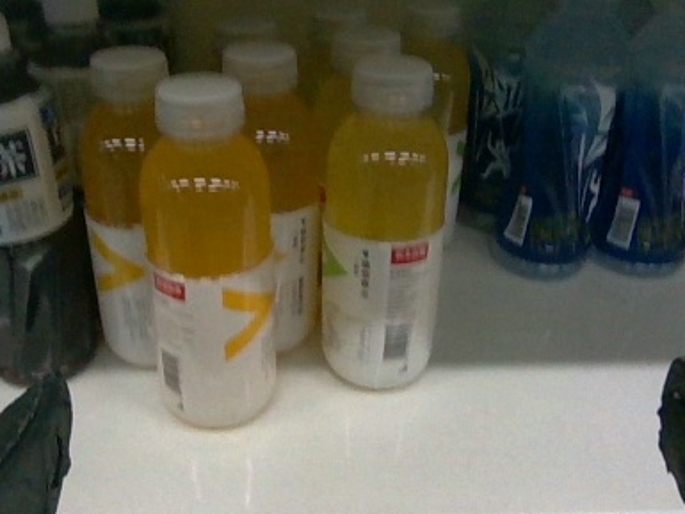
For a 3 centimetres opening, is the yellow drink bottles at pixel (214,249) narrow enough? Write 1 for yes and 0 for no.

0

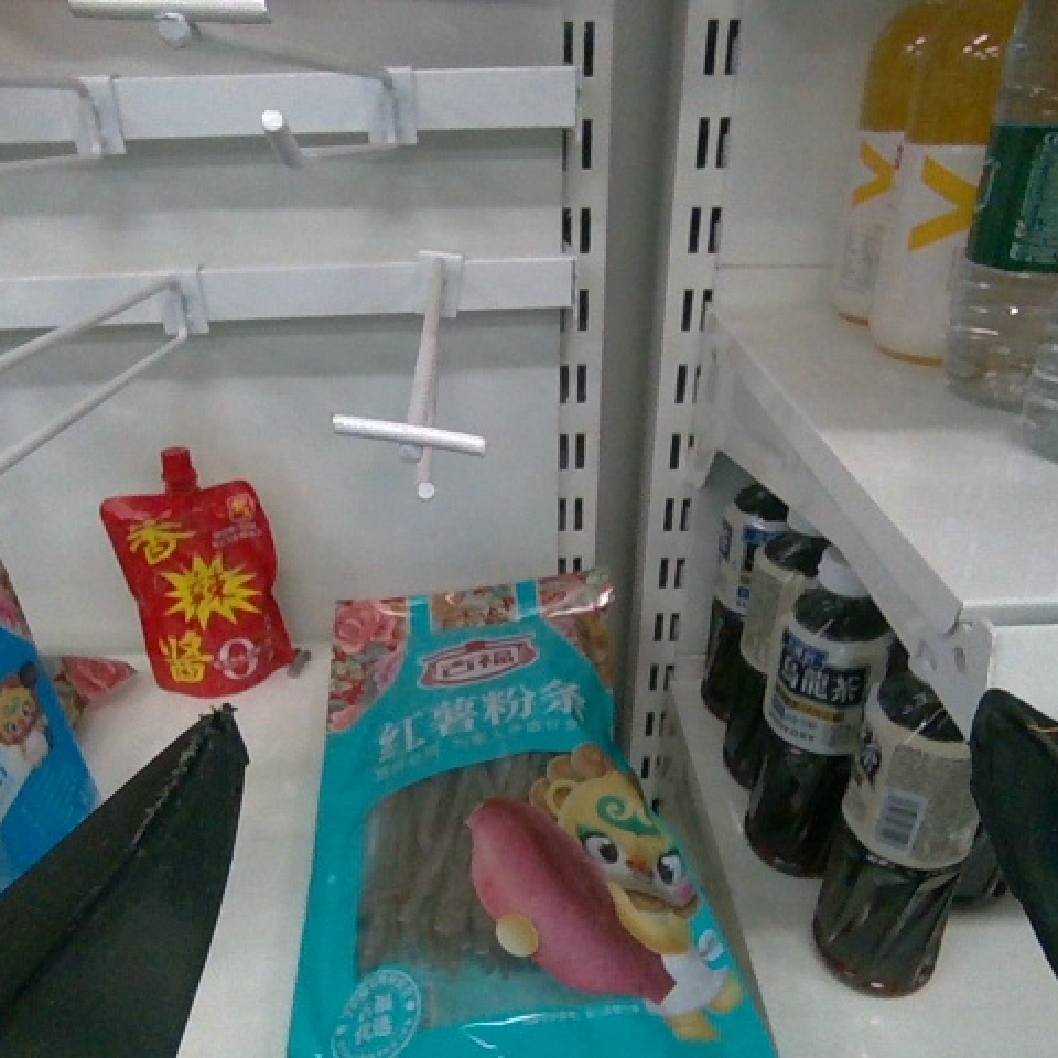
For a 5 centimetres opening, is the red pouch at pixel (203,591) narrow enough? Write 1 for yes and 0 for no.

0

